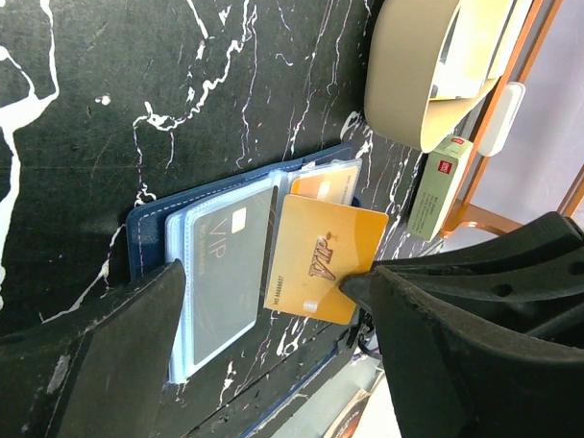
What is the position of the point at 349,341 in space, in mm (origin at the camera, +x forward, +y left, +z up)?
(501, -76, -163)

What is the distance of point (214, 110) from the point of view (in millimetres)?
145

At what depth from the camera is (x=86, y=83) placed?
102 mm

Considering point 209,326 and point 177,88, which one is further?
point 209,326

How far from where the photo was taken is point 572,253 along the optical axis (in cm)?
18.2

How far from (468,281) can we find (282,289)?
0.101 m

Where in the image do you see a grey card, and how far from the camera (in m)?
(224,267), 0.173 m

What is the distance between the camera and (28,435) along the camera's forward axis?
0.200 feet

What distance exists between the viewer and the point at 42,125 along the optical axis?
97 millimetres

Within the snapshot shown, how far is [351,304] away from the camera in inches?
8.82

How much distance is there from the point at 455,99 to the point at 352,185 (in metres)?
0.132

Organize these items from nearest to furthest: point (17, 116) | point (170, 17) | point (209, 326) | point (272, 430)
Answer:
1. point (17, 116)
2. point (170, 17)
3. point (209, 326)
4. point (272, 430)

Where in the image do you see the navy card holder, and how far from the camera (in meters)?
(152,229), 0.136 meters

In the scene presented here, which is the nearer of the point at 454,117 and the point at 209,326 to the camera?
the point at 209,326

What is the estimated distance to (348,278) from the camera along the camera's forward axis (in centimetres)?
21.1

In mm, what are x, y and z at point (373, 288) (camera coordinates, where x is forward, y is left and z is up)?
(142, -30, -26)

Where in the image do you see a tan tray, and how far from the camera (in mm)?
(411, 74), 200 mm

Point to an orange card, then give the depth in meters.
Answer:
(325,247), 0.205 meters

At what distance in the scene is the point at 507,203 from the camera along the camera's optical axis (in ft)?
2.296

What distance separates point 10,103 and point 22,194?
0.025 metres

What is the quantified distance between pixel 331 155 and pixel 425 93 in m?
0.060

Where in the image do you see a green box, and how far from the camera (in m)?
(440,185), 0.418 m
